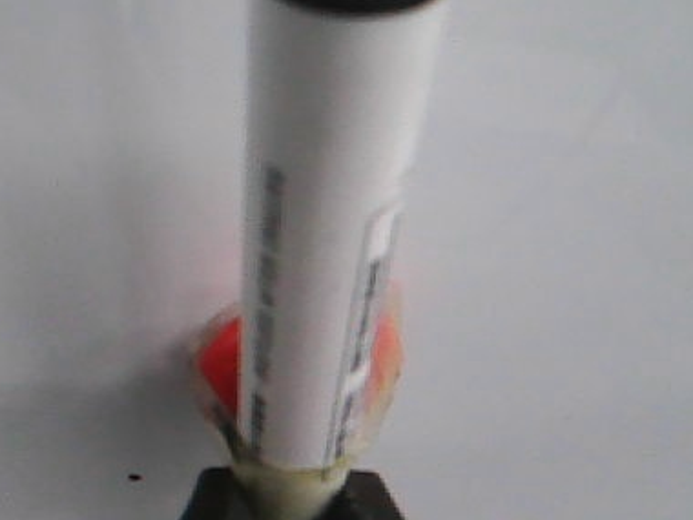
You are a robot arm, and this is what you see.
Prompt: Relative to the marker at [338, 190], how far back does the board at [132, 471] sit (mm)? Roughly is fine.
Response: around 80 millimetres

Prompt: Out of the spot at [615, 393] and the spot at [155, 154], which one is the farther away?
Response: the spot at [615, 393]

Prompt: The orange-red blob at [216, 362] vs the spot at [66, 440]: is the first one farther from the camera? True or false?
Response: false

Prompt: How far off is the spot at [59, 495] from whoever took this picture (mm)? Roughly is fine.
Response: around 151 millimetres

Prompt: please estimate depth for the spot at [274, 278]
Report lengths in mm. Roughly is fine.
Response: around 79 millimetres

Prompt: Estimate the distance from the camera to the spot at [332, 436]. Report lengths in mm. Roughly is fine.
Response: around 97 millimetres

